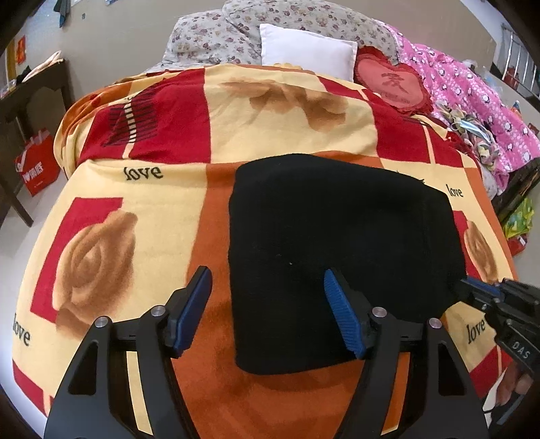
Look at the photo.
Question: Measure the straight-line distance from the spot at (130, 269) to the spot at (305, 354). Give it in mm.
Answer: 151 millimeters

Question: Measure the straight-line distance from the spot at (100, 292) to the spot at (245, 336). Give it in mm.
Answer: 135 millimeters

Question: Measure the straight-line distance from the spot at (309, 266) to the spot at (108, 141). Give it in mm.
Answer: 343 millimeters

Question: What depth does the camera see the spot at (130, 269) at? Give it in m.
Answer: 0.147 meters

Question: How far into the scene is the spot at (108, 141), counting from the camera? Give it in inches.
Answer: 9.6 inches

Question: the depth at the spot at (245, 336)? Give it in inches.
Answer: 4.1 inches

